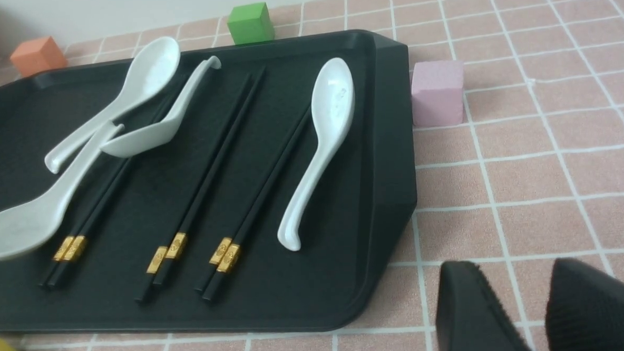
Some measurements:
which one is more distant the point at (578,300) or the point at (526,107) -> point at (526,107)
How much extra distance from the camera does the point at (165,72) have compared with the point at (611,212)? Answer in m. -> 0.181
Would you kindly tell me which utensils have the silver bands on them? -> The chopsticks, but their bands are gold.
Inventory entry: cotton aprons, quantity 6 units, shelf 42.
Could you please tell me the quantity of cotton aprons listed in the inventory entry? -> The entry lists 6 units of cotton aprons.
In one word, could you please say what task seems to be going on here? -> Sorting
camera to the tray at (389,143) distance pls
Answer in m. -> 0.325
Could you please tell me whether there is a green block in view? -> Yes, there is one.
